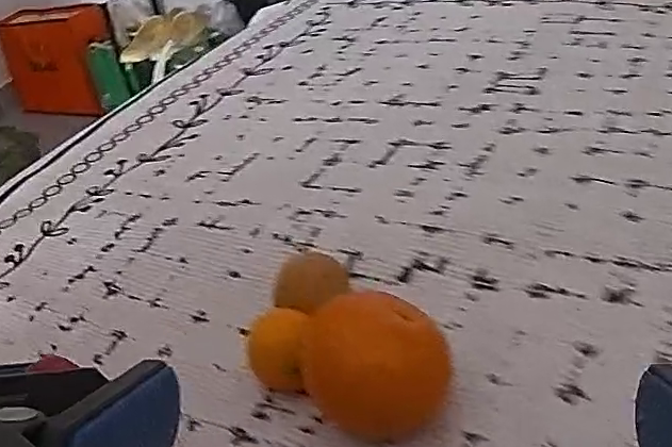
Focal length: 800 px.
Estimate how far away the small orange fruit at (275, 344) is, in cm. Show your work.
True size ≈ 2.4 cm
Opposite edges: (273, 389), (278, 309)
Size in pixels = √((278 − 273)² + (389 − 309)²) = 80 px
Depth = focal length × true size ÷ size in pixels = 800 × 2.4 ÷ 80 = 24.0 cm
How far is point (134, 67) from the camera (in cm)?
217.8
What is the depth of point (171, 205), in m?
0.337
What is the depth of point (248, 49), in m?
0.503
